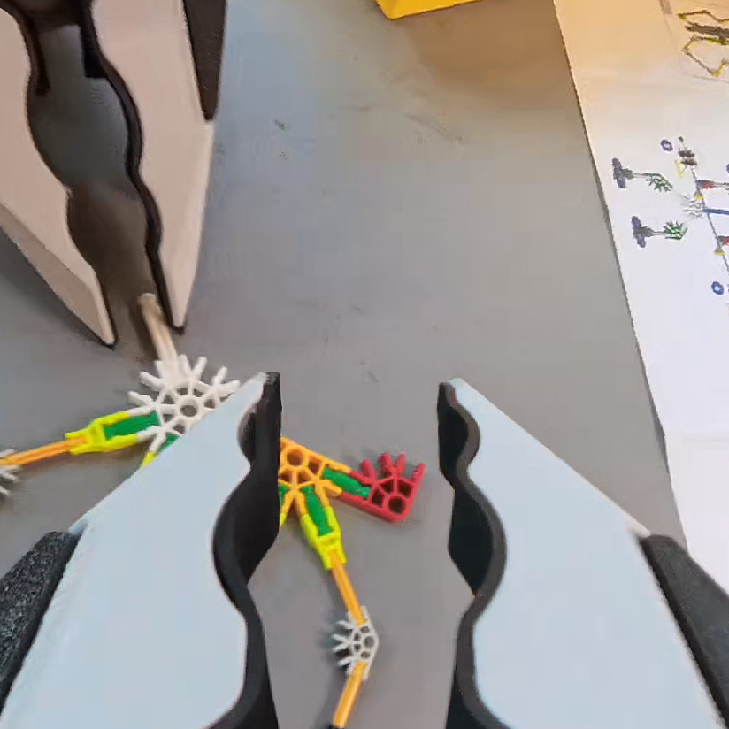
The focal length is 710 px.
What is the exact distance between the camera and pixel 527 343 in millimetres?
290

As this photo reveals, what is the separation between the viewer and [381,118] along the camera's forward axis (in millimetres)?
318

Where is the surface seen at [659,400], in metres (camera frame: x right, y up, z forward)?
(0.123, -0.018, 0.297)

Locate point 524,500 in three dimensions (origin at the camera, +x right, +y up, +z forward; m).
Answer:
(0.023, -0.020, 0.100)

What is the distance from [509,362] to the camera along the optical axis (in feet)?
0.931

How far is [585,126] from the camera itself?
0.354 metres

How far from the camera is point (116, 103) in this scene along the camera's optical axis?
281mm

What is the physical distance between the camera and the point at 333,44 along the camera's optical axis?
1.075 feet

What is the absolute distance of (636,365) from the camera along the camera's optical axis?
0.302 metres

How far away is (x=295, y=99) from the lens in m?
0.308

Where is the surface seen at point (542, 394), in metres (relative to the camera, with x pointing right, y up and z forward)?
(0.071, -0.015, 0.282)

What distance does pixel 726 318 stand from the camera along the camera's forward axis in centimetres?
32.9
